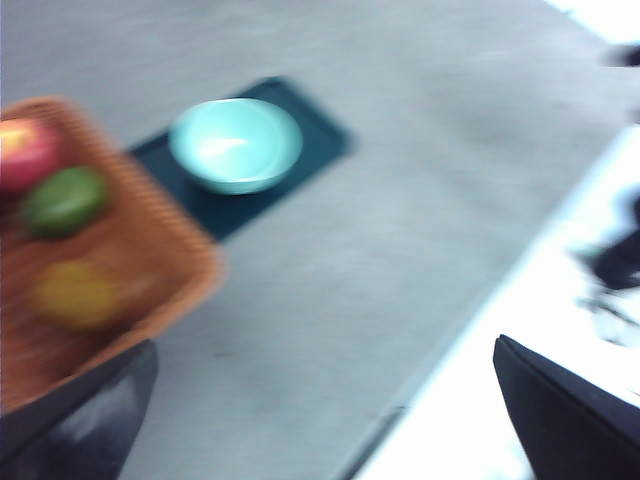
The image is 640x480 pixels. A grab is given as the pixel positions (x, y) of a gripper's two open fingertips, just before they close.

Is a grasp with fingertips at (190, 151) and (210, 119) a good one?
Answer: No

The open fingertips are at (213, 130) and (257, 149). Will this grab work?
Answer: No

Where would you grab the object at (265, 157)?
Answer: [[163, 148], [219, 158]]

